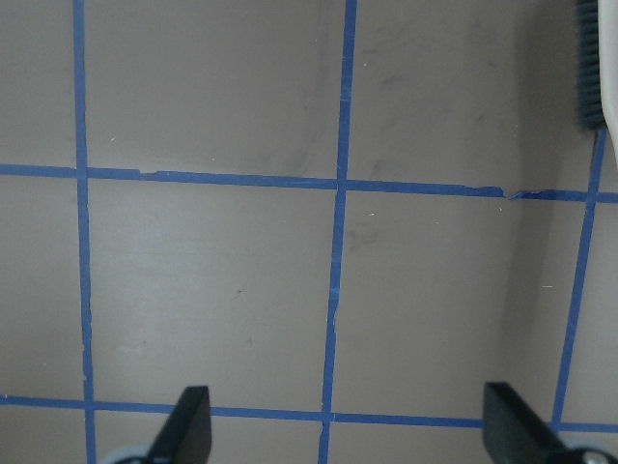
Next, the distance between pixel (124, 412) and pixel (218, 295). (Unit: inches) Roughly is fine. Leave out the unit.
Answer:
6
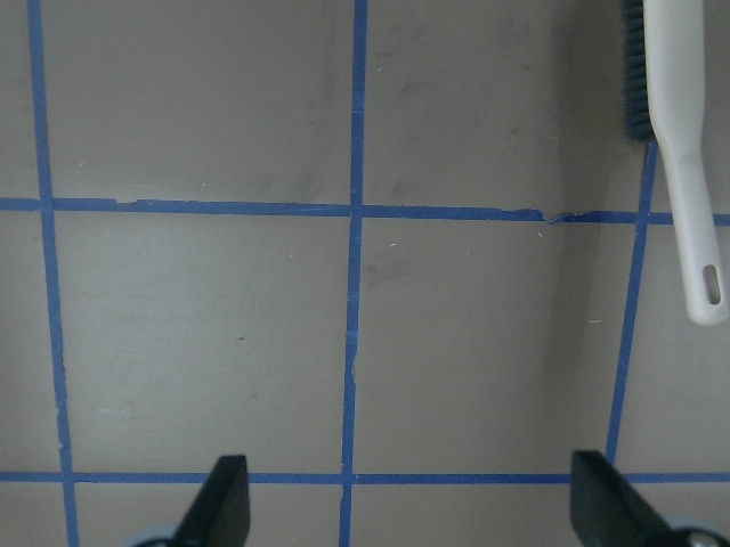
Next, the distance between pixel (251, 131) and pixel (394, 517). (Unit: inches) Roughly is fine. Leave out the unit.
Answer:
14
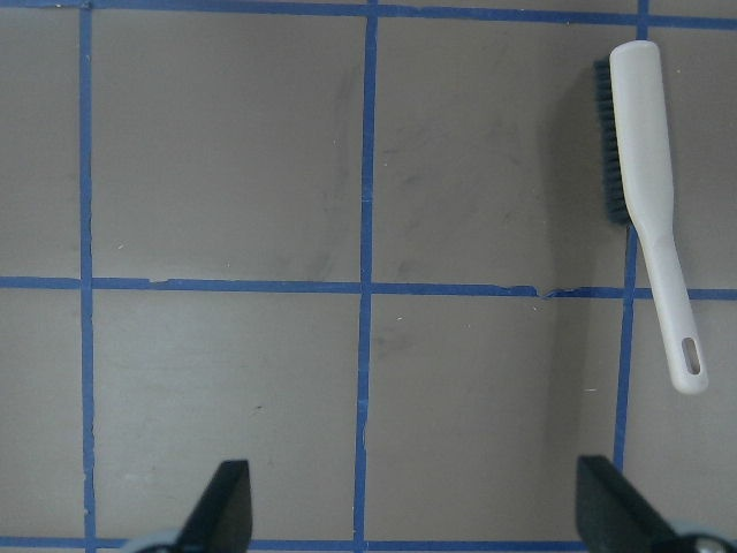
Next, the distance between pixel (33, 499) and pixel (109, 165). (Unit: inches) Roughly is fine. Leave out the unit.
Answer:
12
